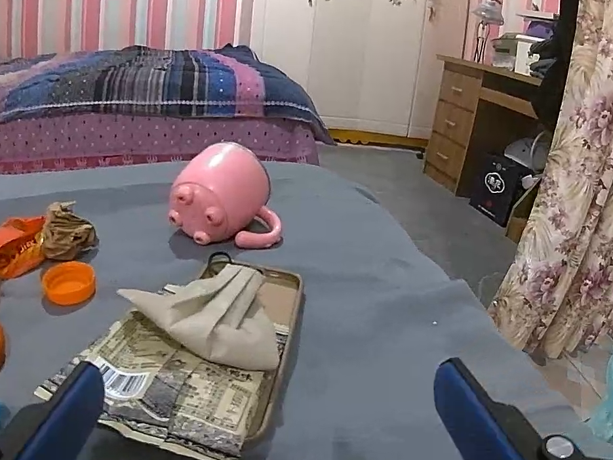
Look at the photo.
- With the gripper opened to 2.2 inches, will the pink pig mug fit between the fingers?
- No
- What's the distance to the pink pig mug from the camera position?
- Around 12.8 inches
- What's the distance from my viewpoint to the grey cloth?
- Around 8.2 inches
